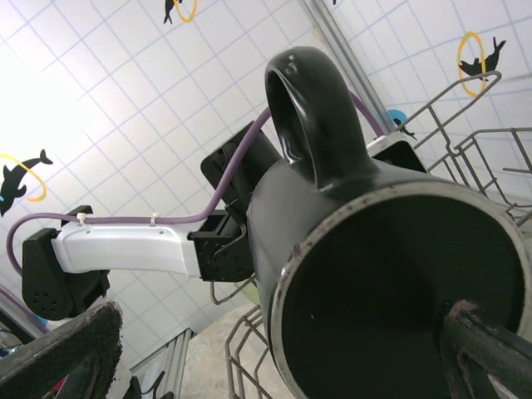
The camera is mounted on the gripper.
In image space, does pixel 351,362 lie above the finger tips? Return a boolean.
false
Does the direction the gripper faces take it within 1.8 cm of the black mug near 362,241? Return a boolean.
false
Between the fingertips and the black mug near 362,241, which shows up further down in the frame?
the fingertips
